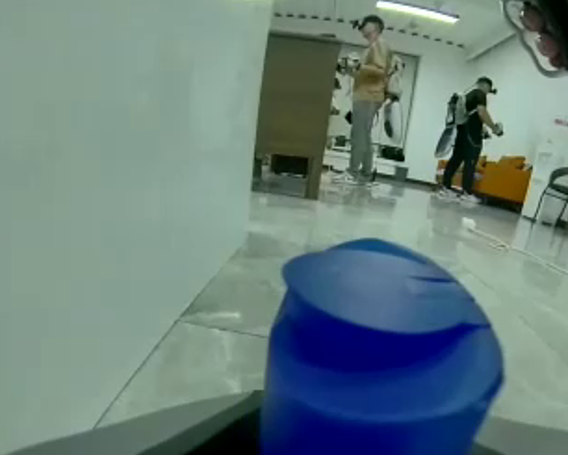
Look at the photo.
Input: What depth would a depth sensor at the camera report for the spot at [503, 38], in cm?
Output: 323.5
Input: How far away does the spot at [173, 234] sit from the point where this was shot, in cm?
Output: 30.6
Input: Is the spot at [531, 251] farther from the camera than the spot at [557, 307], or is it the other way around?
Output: spot at [531, 251]
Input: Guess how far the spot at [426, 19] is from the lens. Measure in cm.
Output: 385.6
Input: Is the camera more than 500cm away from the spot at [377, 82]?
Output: no
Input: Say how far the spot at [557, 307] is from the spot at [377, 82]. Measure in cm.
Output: 245.7
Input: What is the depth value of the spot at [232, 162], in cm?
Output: 47.5
